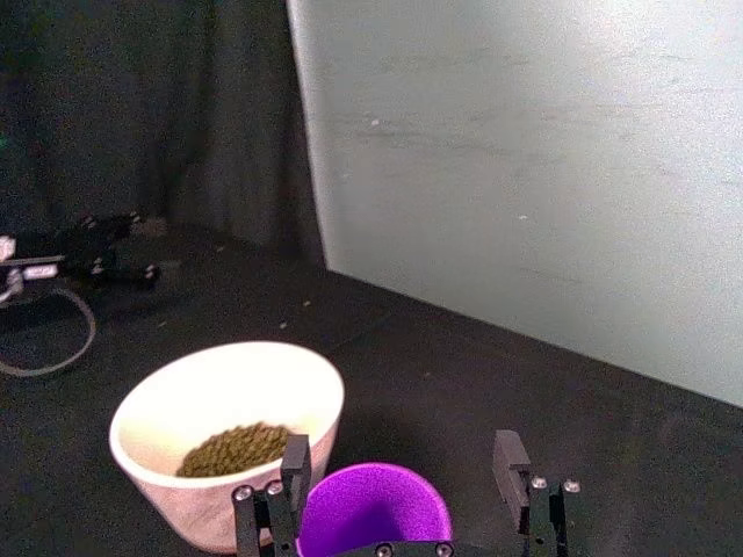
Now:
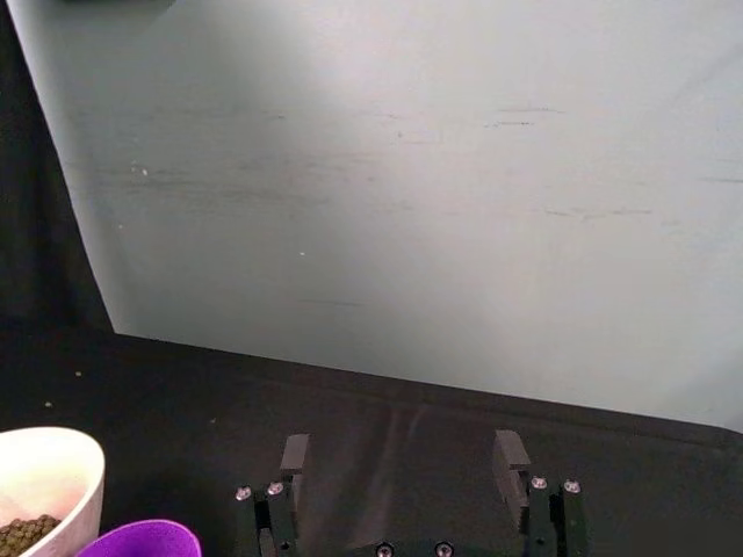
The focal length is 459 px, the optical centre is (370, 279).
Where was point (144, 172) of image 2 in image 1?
[375, 122]
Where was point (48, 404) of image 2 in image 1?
[282, 326]
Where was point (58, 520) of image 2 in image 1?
[294, 433]
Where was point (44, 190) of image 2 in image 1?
[290, 136]
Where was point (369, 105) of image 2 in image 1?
[640, 44]
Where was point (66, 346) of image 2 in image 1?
[299, 277]
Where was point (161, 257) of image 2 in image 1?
[378, 206]
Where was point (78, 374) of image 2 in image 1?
[307, 303]
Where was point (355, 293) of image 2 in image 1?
[578, 267]
